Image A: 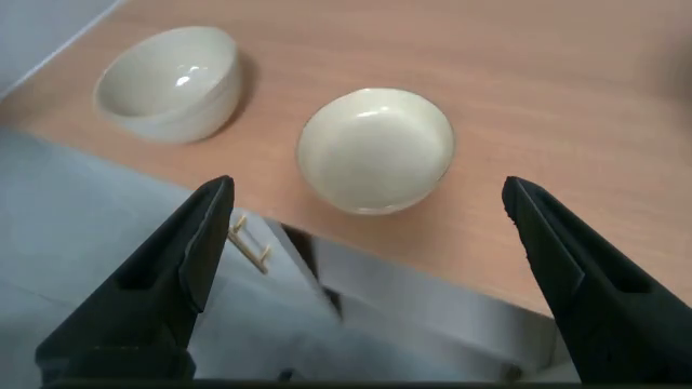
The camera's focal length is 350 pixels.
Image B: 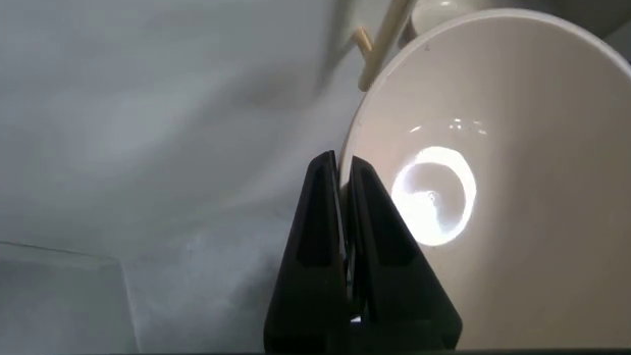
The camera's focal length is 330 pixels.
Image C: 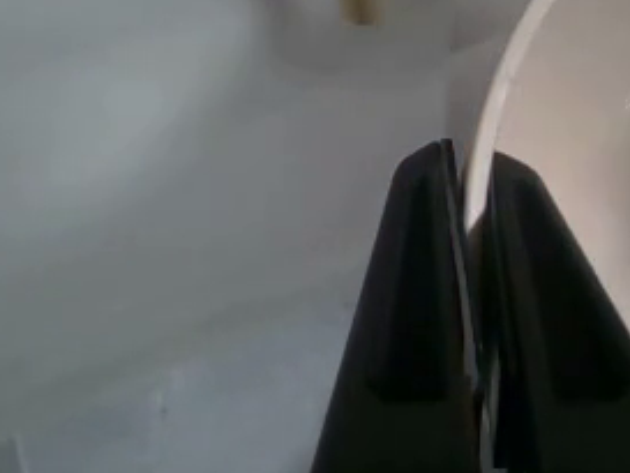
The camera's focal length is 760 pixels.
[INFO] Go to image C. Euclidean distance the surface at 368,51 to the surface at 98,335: 11 inches.
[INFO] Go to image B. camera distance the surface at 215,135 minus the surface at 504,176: 4 inches.
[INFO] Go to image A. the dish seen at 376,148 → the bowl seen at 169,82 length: 10 inches.
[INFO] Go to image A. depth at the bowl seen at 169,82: 16 inches.
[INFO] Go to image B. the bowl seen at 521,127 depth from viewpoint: 6 inches.
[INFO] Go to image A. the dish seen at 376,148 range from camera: 13 inches.
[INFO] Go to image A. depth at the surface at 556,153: 12 inches.
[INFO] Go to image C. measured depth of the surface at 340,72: 11 inches.
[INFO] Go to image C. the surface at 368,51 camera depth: 10 inches.
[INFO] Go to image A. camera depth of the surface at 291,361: 38 inches.
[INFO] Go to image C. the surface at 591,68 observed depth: 6 inches.
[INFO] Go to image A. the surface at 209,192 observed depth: 4 inches.
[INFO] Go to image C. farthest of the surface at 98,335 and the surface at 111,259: The surface at 98,335.
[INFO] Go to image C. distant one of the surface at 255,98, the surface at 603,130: The surface at 255,98.
